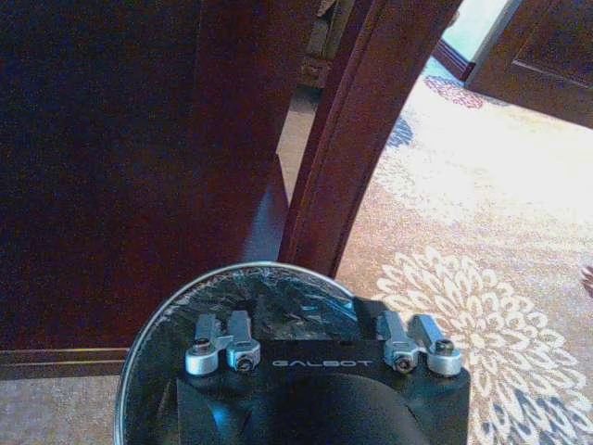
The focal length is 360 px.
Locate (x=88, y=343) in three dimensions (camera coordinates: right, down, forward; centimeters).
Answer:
(-24.7, 14.4, 43.5)

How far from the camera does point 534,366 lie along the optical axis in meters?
0.67

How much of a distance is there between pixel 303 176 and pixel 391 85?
0.387 ft

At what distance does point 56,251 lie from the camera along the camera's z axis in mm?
498

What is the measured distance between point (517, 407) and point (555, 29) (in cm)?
167.3

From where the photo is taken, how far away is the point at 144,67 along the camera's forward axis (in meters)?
0.60

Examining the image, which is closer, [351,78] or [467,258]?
[351,78]

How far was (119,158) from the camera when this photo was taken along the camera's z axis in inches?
24.95

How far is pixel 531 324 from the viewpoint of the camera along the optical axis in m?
0.75

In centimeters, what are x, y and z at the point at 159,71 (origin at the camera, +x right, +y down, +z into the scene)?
(-22.2, -25.6, 60.5)

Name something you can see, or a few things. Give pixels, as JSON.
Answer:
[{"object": "bin", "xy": [157, 362]}]

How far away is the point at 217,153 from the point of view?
71.5 cm

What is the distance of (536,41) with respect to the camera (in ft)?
5.20

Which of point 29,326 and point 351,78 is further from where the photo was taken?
point 29,326

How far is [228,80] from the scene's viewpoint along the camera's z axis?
631mm

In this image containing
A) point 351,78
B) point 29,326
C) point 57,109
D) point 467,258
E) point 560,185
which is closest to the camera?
point 351,78

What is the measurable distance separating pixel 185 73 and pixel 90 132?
0.20m

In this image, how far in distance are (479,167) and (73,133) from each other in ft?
3.73
